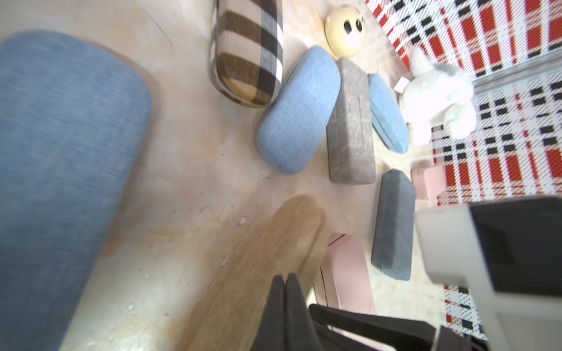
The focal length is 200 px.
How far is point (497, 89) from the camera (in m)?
0.59
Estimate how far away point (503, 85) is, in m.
0.58
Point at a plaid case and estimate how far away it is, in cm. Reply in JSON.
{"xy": [246, 41], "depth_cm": 15.4}
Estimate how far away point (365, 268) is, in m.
0.24
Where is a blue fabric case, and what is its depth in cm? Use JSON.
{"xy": [291, 129], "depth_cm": 18.0}
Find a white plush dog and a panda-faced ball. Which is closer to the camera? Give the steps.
White plush dog: at (438, 93), depth ≈ 40.5 cm
Panda-faced ball: at (344, 27), depth ≈ 28.1 cm
Depths: 28.1 < 40.5
Answer: panda-faced ball
